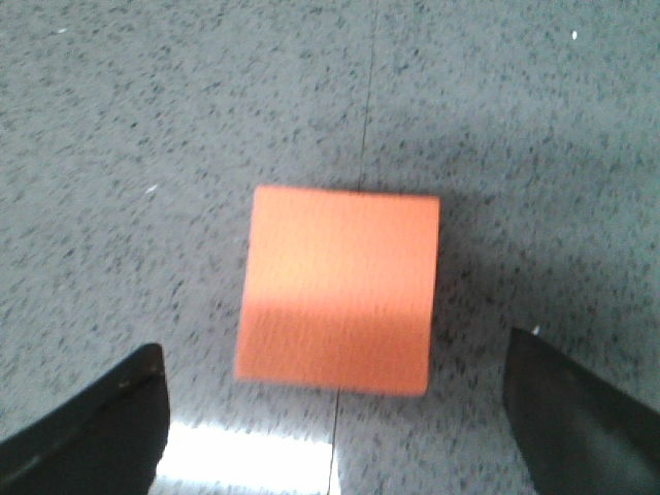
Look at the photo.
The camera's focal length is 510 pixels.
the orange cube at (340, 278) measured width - 6 centimetres
